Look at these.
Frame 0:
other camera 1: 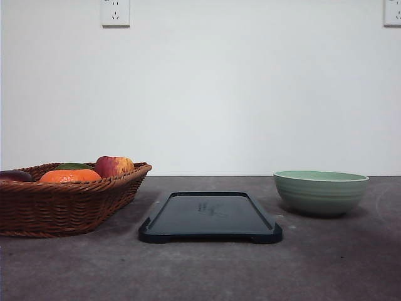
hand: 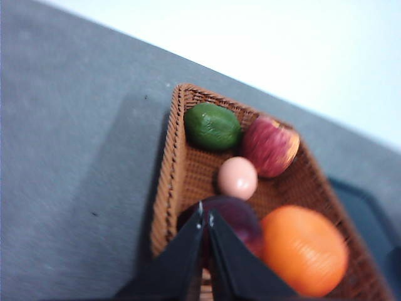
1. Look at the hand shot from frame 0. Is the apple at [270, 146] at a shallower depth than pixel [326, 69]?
Yes.
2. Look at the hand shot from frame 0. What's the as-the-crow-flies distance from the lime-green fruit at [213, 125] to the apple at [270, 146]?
0.074 metres.
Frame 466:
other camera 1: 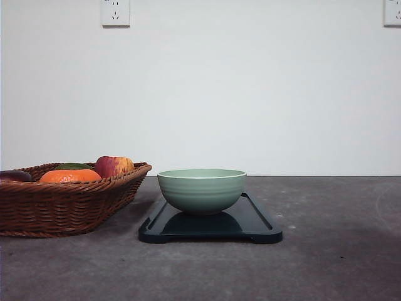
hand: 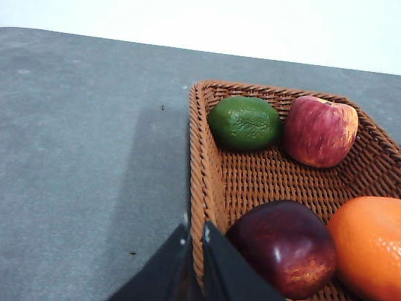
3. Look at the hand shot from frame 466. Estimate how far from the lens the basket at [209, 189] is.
0.227 metres.
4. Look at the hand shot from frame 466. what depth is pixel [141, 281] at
0.085 metres.
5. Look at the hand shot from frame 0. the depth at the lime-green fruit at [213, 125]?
0.347 metres.
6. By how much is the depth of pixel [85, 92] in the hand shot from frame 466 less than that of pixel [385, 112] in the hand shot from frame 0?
0.338 metres.
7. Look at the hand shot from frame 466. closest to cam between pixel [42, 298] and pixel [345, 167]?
Pixel [42, 298].
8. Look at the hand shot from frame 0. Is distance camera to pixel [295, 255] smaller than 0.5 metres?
Yes.
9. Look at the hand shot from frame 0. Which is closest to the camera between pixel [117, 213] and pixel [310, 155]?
Pixel [117, 213].
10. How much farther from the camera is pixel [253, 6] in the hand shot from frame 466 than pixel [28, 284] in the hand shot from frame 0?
0.497 metres.
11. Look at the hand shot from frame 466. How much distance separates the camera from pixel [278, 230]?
0.199 metres.
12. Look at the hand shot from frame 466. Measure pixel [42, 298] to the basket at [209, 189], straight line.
0.127 metres.
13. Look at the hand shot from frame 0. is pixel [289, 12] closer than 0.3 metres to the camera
No.
